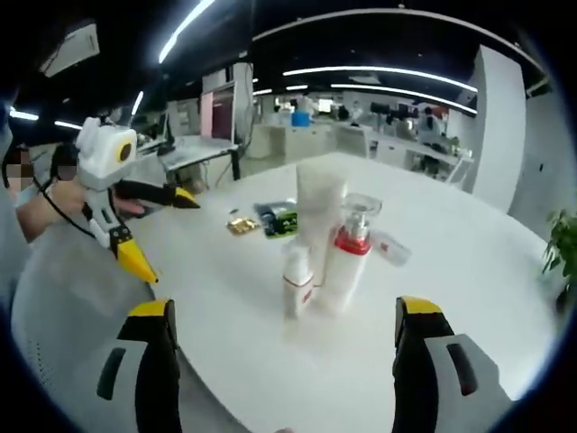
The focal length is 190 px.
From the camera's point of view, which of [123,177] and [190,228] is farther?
[190,228]

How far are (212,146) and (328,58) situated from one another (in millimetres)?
4531

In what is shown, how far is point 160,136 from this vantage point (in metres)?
1.15

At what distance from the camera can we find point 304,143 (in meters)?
2.74

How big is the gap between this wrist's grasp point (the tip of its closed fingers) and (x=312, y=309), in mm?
149

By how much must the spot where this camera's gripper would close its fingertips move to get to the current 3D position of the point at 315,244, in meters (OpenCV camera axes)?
(0.023, -0.024, 0.093)

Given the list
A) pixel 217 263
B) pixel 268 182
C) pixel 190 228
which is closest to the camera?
pixel 217 263

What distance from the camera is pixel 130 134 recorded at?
154 mm

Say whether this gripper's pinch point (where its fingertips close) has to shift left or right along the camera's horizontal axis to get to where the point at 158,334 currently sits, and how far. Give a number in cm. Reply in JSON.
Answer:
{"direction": "left", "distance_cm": 6.9}

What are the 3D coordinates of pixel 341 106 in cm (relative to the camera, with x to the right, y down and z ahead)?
(149.5, -296.1, 435.4)

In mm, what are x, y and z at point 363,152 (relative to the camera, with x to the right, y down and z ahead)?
(828, -692, 1819)

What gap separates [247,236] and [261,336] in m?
0.23

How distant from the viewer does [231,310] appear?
248 millimetres

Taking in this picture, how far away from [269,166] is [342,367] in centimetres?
334.6

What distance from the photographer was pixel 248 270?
1.054ft

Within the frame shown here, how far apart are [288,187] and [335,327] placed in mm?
495

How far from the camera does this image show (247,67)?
11.440 feet

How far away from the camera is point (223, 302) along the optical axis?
25.9cm

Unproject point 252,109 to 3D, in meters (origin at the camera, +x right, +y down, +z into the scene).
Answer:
(-0.772, -2.564, 3.990)

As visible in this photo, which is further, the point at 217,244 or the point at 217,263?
the point at 217,244

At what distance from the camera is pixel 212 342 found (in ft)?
0.66

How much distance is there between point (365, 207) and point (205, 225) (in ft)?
1.28

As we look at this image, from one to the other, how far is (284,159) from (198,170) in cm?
192.4

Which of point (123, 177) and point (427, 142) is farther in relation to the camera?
point (427, 142)

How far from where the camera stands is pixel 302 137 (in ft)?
8.93

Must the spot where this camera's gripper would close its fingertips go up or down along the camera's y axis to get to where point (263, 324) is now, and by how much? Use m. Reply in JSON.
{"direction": "down", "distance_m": 0.090}

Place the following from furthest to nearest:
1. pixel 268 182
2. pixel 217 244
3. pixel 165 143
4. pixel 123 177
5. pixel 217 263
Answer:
pixel 165 143
pixel 268 182
pixel 217 244
pixel 217 263
pixel 123 177
